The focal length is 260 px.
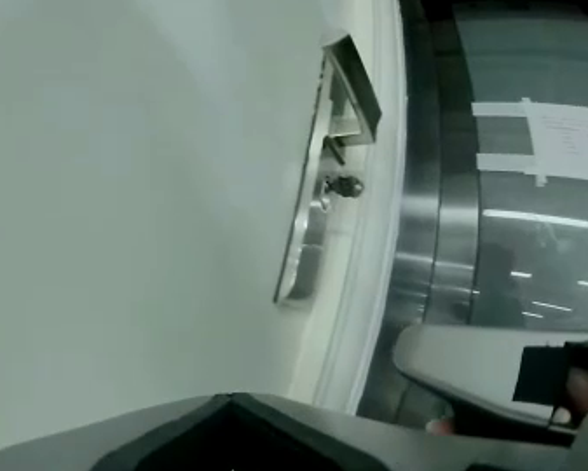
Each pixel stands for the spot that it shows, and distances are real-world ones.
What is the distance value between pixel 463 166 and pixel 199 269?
0.772m

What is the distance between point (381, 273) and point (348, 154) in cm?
17.2

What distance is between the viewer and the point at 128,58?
0.113 metres

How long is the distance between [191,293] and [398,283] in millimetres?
504

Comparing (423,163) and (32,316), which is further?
(423,163)

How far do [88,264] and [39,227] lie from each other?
3.0cm

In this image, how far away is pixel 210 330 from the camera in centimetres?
17.8

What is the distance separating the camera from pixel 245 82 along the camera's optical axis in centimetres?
19.7

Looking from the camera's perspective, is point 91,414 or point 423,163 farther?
point 423,163

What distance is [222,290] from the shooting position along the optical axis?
0.615ft

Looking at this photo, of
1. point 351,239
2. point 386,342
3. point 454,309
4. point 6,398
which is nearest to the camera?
point 6,398

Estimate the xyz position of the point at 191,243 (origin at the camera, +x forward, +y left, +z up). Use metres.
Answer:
(0.160, 0.066, -0.004)

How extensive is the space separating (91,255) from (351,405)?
0.384 metres

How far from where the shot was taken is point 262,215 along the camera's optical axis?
8.84 inches

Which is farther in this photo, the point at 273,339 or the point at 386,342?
the point at 386,342

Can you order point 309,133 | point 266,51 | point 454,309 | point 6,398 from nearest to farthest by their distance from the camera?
point 6,398 → point 266,51 → point 309,133 → point 454,309

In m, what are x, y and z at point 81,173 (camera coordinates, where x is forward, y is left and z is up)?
(0.098, 0.099, 0.033)

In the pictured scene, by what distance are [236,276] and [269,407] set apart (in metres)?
0.126

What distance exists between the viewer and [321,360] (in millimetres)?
292

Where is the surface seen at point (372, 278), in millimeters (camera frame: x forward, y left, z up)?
(367, -110, -58)

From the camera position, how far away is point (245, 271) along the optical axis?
0.686 feet

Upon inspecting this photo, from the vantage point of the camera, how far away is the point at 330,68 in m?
0.321

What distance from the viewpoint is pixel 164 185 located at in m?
0.141
